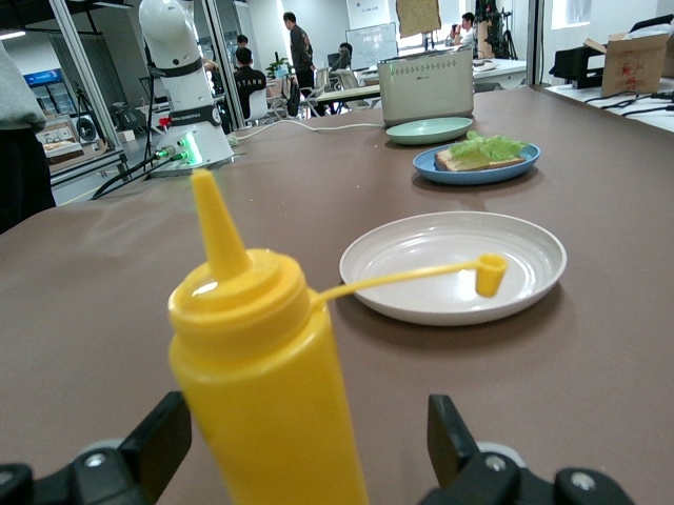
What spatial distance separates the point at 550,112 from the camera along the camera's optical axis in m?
1.02

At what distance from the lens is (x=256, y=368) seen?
0.10 m

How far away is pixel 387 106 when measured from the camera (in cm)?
111.3

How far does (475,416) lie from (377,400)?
0.200 ft

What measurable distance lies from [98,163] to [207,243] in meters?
1.98

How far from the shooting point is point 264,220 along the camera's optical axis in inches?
24.17

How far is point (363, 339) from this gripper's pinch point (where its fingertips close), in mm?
162

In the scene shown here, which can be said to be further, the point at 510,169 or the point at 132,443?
the point at 510,169

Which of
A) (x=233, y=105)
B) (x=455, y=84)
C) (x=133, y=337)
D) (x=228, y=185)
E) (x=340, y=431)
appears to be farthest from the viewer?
(x=233, y=105)

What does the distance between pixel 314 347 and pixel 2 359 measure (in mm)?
418

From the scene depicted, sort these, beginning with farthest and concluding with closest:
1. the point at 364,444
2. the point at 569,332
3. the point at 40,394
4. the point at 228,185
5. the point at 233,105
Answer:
1. the point at 233,105
2. the point at 228,185
3. the point at 40,394
4. the point at 569,332
5. the point at 364,444

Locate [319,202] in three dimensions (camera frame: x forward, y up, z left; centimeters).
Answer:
(65.3, 8.3, 3.2)

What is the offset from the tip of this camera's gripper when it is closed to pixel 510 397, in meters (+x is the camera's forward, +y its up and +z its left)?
(0.087, -0.029, -0.116)

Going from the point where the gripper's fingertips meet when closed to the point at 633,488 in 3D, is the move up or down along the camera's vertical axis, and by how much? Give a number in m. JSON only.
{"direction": "down", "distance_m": 0.051}

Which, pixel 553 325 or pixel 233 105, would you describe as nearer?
pixel 553 325

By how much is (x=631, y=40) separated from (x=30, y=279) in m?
1.38

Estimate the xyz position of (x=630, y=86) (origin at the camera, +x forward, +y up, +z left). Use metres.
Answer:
(1.069, 0.444, -0.770)

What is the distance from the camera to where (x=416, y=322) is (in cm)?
31.1

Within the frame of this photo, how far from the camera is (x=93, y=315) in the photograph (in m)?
0.43

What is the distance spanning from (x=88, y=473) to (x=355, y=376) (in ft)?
0.67

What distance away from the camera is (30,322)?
43.4 centimetres

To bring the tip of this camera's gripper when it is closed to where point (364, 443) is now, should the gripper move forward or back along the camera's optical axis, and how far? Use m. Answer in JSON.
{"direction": "forward", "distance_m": 0.073}

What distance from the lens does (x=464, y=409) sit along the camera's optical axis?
0.812ft

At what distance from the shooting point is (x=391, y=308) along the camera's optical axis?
31.0 cm

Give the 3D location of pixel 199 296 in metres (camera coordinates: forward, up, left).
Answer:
(0.102, -0.011, 0.035)

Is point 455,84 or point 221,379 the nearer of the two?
point 221,379

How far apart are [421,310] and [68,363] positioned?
0.31m
